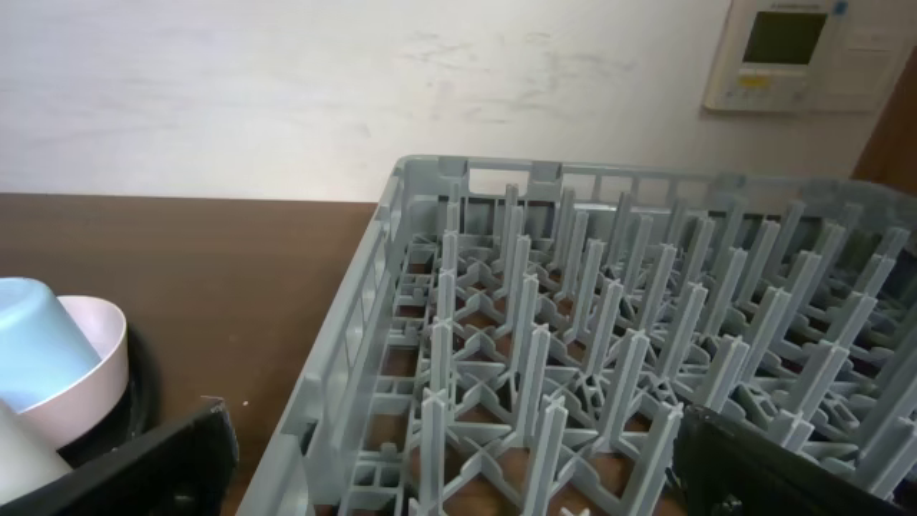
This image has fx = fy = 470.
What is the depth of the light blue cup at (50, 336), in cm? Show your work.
Real size ≈ 6.2 cm
Edge pixels: (50, 288), (50, 397)
Size in the image = 397 - 288 = 109 px
Depth = focal length * real size / size in the image = 470 * 6.2 / 109 = 26.7 cm
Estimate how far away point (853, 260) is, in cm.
44.6
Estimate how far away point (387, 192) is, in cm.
38.5
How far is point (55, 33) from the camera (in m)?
0.517
